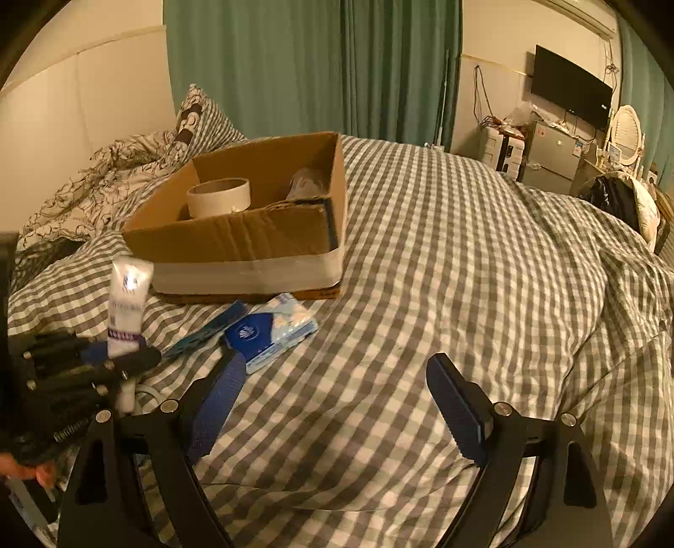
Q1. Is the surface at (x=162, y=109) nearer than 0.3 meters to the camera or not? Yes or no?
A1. no

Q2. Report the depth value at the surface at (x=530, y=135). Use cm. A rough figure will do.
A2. 112 centimeters

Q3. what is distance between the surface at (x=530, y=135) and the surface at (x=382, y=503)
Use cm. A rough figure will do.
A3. 192 centimeters

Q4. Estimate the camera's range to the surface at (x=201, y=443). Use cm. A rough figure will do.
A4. 6 centimeters

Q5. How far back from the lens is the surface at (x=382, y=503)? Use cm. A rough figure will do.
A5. 11 centimeters

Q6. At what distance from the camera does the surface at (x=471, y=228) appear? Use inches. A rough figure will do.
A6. 12 inches

